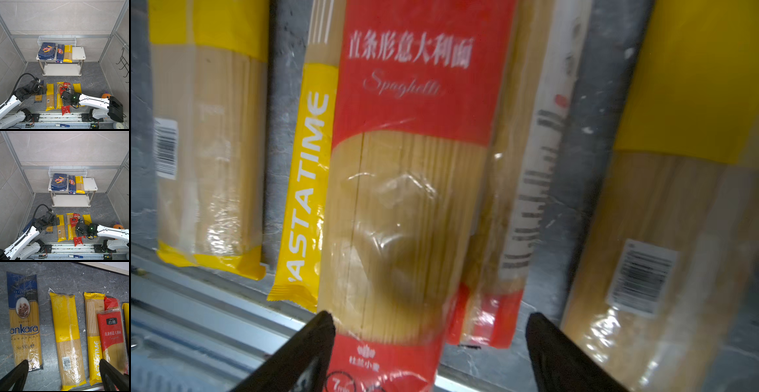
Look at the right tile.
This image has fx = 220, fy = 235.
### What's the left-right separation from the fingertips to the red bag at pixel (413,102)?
Left: 0.7 cm.

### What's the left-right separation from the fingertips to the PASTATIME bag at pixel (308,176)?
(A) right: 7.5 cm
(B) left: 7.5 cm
(B) left: 7.5 cm

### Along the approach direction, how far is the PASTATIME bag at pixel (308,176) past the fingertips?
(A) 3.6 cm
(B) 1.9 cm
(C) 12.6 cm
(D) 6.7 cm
(D) 6.7 cm

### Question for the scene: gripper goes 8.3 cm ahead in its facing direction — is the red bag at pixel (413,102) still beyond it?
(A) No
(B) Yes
(A) No

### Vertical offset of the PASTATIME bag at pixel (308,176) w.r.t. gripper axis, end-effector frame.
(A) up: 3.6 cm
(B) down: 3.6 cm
(A) up: 3.6 cm

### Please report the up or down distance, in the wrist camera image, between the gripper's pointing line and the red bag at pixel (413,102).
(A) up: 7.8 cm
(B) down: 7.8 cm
(A) up: 7.8 cm

